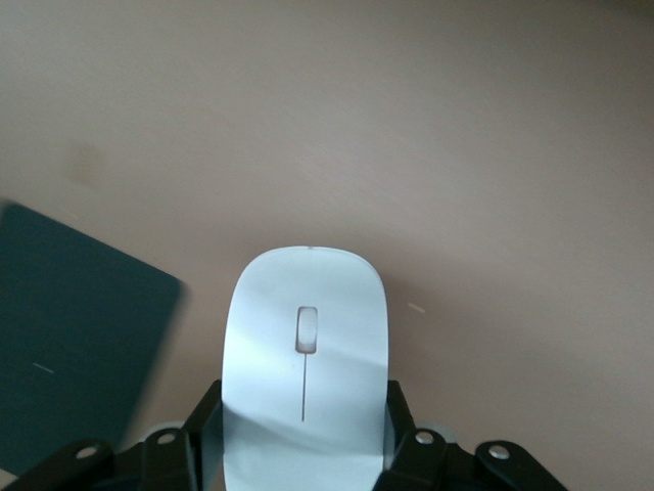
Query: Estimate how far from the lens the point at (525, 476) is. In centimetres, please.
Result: Somewhere near 9.4 centimetres.
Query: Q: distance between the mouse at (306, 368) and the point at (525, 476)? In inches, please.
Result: Around 2.7 inches, point to point.
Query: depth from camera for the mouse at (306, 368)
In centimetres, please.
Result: 13.3 centimetres from the camera.
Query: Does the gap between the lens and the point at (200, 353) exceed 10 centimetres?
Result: Yes.
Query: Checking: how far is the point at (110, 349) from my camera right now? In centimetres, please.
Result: About 30.3 centimetres.
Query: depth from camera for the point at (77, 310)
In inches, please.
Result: 11.9 inches, roughly.
